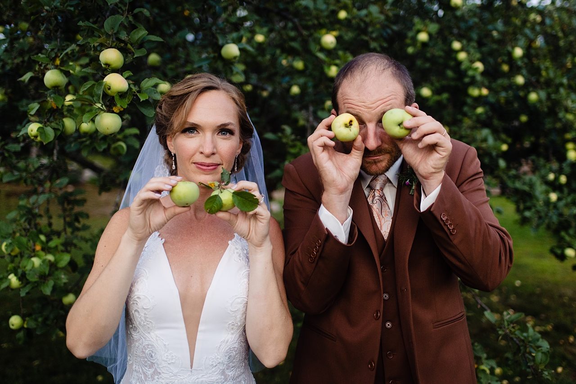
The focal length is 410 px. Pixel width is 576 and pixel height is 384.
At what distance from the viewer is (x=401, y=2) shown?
3.43 metres

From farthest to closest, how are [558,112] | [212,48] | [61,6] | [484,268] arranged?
[558,112] > [212,48] > [61,6] > [484,268]

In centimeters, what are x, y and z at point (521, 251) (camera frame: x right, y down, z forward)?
(440, 113, 768)

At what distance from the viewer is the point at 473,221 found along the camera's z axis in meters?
1.53

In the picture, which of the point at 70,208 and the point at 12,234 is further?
the point at 70,208

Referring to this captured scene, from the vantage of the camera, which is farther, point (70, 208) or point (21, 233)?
point (70, 208)

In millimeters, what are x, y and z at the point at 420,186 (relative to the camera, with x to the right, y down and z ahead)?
(530, -23, 1626)

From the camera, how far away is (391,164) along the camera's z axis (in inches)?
69.9

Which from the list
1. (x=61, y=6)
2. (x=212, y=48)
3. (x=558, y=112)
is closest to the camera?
(x=61, y=6)

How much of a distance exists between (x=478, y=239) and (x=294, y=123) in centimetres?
232

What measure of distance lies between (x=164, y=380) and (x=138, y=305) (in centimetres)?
36

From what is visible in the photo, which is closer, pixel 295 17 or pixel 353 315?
pixel 353 315

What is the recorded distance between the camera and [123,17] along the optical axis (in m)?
1.80

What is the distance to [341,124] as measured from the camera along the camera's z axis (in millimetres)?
1662

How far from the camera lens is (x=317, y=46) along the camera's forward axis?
9.53ft

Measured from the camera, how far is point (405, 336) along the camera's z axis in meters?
1.61

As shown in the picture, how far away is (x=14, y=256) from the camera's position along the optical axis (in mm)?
2074

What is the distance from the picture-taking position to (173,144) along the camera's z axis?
1.95 metres

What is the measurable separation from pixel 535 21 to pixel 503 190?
59.1 inches

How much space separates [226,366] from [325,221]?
0.82 metres

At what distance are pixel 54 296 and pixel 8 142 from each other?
53.8 inches

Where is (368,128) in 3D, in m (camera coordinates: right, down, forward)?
(0.35, -0.27, 1.75)

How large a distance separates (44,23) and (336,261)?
6.14ft
